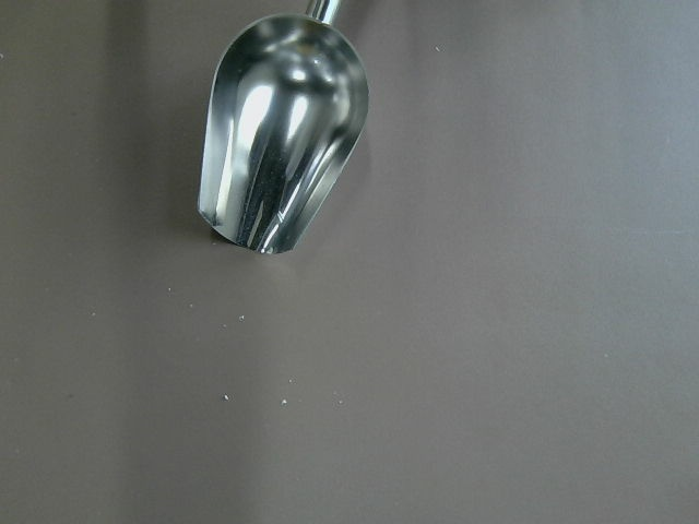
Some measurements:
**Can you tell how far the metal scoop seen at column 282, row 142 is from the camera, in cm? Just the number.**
32

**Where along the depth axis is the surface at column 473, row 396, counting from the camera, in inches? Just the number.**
14

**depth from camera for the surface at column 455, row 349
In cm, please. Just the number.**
35

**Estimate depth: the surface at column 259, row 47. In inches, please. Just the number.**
12

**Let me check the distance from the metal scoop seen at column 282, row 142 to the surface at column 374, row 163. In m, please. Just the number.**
0.07

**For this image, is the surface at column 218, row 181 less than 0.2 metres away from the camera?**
No

